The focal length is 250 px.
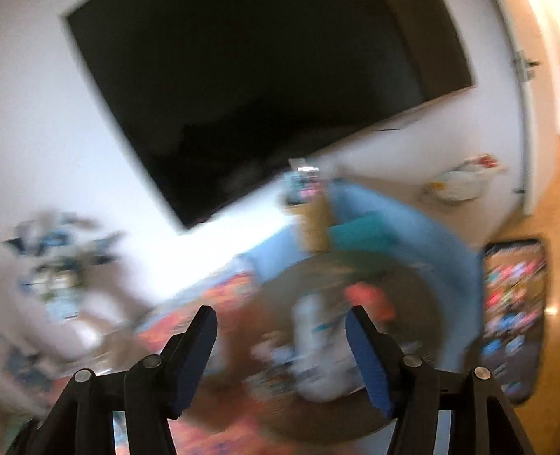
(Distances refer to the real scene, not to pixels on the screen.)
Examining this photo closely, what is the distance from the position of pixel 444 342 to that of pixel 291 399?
0.655ft

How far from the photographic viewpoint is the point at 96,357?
7.66 inches

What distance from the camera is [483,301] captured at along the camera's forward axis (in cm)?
25.0

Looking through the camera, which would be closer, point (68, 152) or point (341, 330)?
point (341, 330)

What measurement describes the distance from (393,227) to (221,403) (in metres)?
0.396

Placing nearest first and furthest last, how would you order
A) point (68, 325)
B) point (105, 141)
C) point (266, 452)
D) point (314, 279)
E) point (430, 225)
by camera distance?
point (266, 452)
point (430, 225)
point (314, 279)
point (105, 141)
point (68, 325)

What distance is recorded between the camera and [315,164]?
0.598 meters

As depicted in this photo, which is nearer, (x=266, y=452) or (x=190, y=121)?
(x=266, y=452)

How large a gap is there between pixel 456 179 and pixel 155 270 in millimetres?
972

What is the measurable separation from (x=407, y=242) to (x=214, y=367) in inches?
14.22

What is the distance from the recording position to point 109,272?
0.520 m

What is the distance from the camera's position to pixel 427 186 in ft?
2.474

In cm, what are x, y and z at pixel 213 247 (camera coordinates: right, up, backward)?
(-15.9, -4.8, -59.6)

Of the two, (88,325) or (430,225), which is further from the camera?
(88,325)

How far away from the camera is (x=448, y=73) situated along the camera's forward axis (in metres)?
0.503

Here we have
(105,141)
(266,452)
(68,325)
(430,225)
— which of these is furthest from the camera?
(68,325)

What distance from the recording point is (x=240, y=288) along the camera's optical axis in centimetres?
49.9

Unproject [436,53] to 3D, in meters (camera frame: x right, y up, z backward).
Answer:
(0.417, 0.478, -0.468)

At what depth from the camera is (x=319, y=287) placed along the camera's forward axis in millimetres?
373

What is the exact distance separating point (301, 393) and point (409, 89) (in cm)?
64.4

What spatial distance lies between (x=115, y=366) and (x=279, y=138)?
1.380 ft

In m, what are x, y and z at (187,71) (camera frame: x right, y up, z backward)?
(-0.152, 0.262, -0.345)

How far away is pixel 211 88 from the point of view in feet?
1.212
